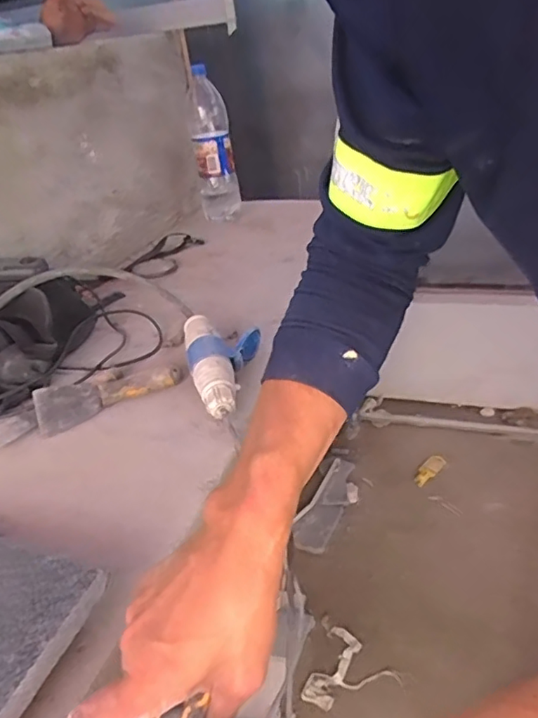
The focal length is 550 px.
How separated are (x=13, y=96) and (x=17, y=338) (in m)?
0.394

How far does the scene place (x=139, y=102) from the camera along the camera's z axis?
1.195m

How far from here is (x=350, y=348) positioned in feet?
1.243

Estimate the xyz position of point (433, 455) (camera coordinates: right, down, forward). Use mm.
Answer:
(484, 284, 1629)

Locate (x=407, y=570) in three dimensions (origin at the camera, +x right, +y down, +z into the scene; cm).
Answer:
(33.0, 50.6, 132.5)

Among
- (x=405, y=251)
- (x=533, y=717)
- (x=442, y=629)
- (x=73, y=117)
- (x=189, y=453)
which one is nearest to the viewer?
(x=533, y=717)

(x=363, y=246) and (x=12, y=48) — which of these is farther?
(x=12, y=48)

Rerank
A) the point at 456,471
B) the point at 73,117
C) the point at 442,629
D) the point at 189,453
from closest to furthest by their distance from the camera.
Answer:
the point at 189,453 < the point at 73,117 < the point at 442,629 < the point at 456,471

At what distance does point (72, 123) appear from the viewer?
100.6 cm

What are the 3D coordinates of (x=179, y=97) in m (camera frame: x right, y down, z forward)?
(-0.212, -0.620, 1.313)

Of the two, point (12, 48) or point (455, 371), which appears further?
point (455, 371)

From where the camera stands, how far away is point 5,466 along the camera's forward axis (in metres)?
0.617

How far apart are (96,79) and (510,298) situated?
122.2 centimetres

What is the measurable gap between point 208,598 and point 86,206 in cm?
91.0

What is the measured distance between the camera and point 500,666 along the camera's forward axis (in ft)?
3.466

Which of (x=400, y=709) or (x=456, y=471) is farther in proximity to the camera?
(x=456, y=471)

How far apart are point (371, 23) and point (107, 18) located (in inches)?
45.07

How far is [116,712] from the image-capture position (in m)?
0.296

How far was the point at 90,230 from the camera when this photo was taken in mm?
1070

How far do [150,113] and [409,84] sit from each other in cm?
110.5

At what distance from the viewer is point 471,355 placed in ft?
5.498

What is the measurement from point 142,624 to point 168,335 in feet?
1.806

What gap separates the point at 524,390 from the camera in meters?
1.720
